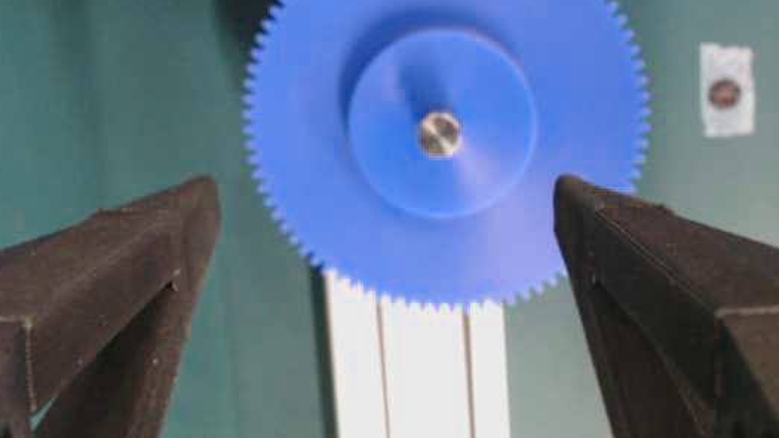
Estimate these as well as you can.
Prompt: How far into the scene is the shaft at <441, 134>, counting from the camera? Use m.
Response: 0.256 meters

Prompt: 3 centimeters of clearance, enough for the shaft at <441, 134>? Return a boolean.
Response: True

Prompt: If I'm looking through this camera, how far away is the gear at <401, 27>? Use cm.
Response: 27.8 centimeters

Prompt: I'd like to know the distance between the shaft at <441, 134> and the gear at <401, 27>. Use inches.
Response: 1.6 inches

